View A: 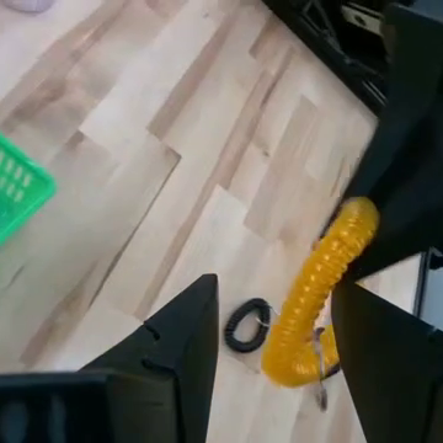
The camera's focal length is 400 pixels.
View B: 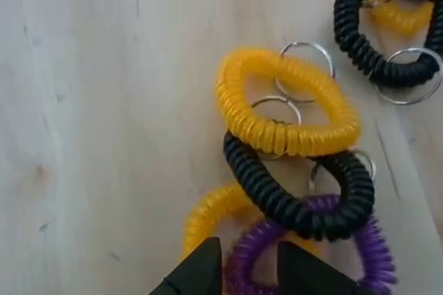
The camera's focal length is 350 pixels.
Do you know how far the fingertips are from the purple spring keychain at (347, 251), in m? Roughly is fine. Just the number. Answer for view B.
0.04
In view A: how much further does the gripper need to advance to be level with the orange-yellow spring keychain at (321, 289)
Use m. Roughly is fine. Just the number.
0.01
